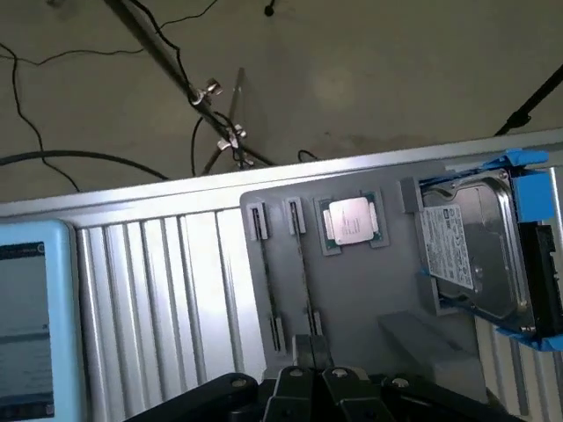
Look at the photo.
Prompt: What is the distance between the camera and the surface at (193, 190)? No need to be exact.
Response: 36 centimeters

Prompt: What is the direct line distance between the surface at (331, 22) and the surface at (346, 20)? No need to be exact.
Response: 5 centimeters

Prompt: The surface at (193, 242) and the surface at (346, 20): how much farther off is the second one? No need to be exact.
Response: 88 centimeters

Prompt: Who's farther from the camera here, the surface at (48, 268) or the surface at (540, 125)?
Response: the surface at (540, 125)

Prompt: Checking: how far is the surface at (331, 22) from my camera right now? No need to be exact.
Response: 124 centimeters

Prompt: Is distance camera to the surface at (394, 349) smaller than 80 centimeters? Reply YES or NO.
Response: YES

